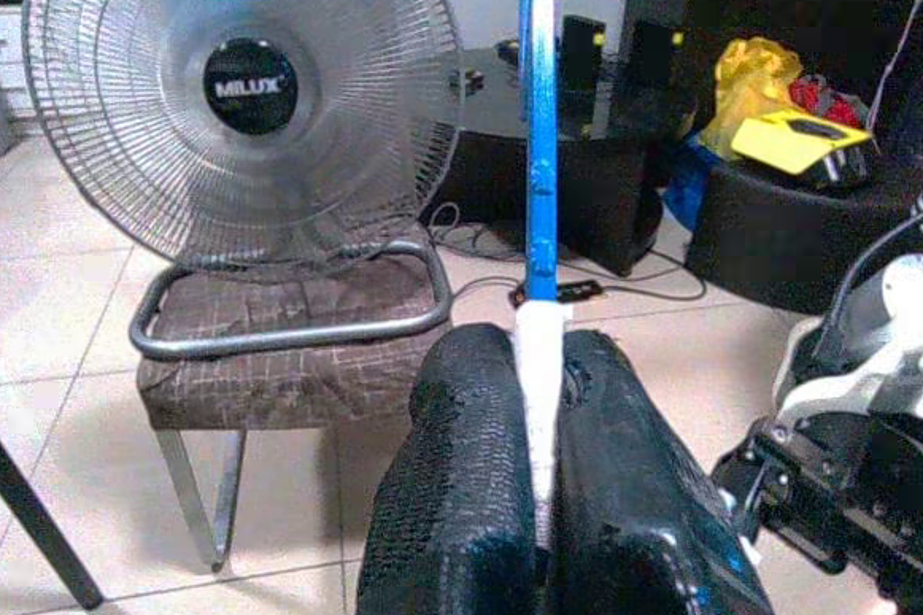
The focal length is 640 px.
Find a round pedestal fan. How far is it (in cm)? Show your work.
Pixel: (248, 99)
Edge pixels: (51, 142), (455, 142)
Apparent size = 455 - 51 = 404 px
True size ≈ 45.8 cm
Distance = focal length · true size / apparent size = 640 · 45.8 / 404 = 72.6 cm
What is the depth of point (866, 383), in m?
0.255
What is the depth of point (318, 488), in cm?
113.1
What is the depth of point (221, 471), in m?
1.138
